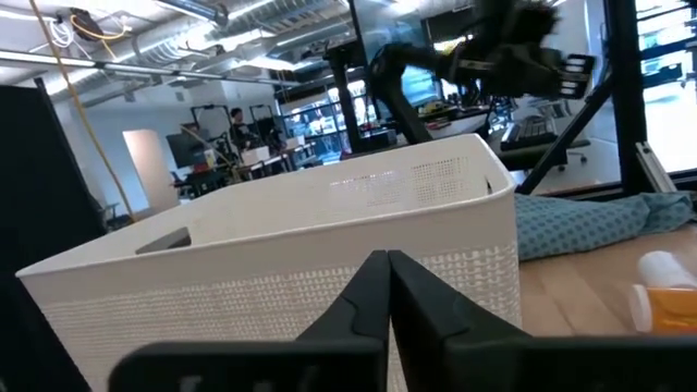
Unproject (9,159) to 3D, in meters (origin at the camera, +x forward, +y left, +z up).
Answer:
(1.511, 1.480, 0.175)

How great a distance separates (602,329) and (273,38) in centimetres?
538.6

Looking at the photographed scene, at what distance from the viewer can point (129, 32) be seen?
4111 millimetres

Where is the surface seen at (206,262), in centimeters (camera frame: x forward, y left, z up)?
(20.6, 8.5, -3.7)

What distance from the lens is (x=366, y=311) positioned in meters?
0.07

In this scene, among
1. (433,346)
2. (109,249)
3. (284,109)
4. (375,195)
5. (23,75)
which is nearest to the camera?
(433,346)

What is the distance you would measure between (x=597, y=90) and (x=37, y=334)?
6.476ft

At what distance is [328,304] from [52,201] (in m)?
1.97

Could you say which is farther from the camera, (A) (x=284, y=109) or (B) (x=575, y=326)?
(A) (x=284, y=109)

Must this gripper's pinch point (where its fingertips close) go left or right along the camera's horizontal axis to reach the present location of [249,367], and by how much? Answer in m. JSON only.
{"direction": "left", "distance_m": 0.020}

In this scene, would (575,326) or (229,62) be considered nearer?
(575,326)

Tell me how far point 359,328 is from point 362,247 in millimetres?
122

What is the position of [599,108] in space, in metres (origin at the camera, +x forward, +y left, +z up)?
(0.638, -0.454, 0.168)

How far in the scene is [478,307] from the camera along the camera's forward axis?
0.07 m

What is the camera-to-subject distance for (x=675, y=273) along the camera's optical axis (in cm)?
36.0

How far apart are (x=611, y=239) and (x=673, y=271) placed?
0.17m

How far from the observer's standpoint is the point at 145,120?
4672 millimetres

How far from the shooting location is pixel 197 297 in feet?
0.71

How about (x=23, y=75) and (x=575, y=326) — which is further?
(x=23, y=75)

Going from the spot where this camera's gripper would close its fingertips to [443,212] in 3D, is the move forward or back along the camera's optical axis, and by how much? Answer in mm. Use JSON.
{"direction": "forward", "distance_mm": 60}

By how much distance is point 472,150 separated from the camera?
0.41 meters

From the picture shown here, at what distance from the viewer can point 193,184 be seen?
3.95 metres

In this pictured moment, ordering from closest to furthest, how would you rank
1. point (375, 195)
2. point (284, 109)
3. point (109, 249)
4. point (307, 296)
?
point (307, 296) → point (109, 249) → point (375, 195) → point (284, 109)

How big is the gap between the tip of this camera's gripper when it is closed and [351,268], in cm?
8.2

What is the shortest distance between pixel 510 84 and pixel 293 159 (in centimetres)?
467.1

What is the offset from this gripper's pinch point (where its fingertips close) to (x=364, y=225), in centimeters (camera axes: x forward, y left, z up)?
(6.9, 0.4, 0.6)

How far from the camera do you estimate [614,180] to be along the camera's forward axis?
0.69 m
